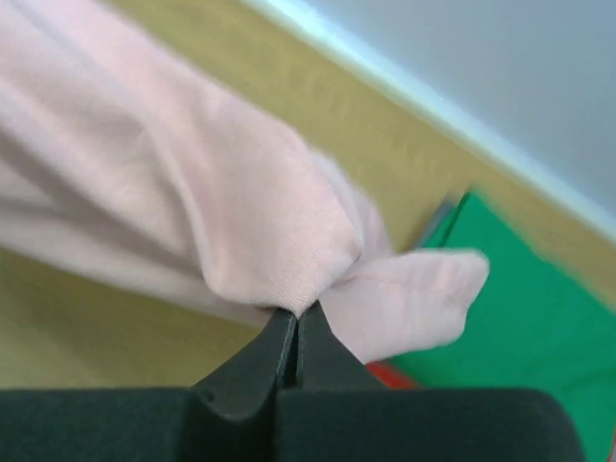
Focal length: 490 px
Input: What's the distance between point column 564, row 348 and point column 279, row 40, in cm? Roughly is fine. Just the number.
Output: 47
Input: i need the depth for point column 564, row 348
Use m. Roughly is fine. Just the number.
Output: 0.46
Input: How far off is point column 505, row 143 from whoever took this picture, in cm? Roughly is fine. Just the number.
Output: 61
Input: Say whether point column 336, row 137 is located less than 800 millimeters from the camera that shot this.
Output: Yes
